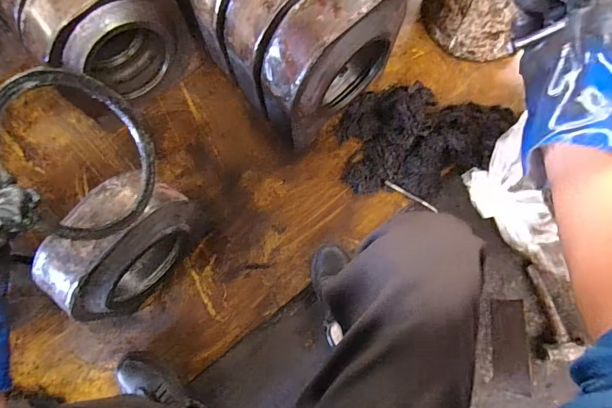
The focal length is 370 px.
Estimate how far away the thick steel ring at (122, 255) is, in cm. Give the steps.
Endpoints: (173, 188), (61, 310)
Actual size ≈ 32.5 cm
Size in the image = √((173 - 61)² + (310 - 188)²) = 166 px
Depth = focal length × actual size / size in the image = 370 × 32.5 / 166 = 72.4 cm
